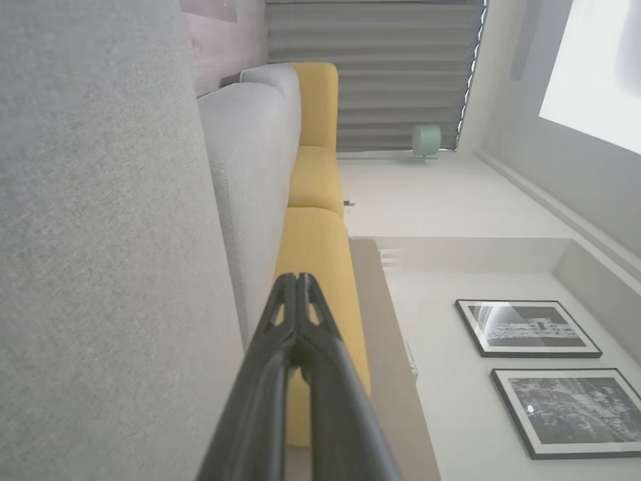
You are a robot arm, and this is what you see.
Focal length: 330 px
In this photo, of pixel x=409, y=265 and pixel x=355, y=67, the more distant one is pixel x=355, y=67.
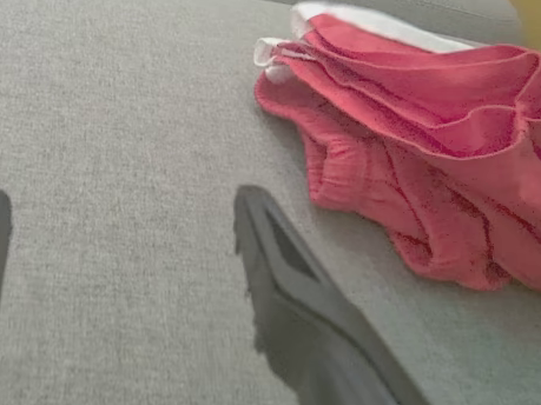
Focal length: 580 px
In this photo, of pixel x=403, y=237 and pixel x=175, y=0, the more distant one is pixel x=175, y=0.
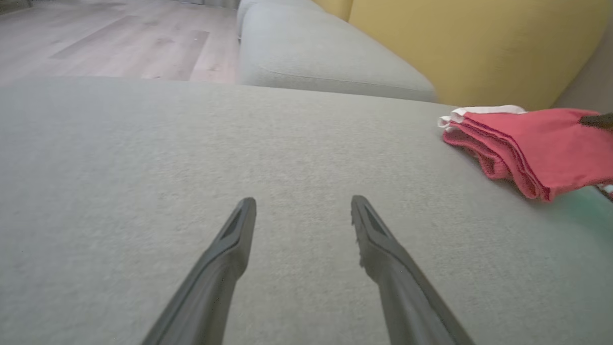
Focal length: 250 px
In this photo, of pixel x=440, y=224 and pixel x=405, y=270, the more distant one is pixel x=440, y=224.
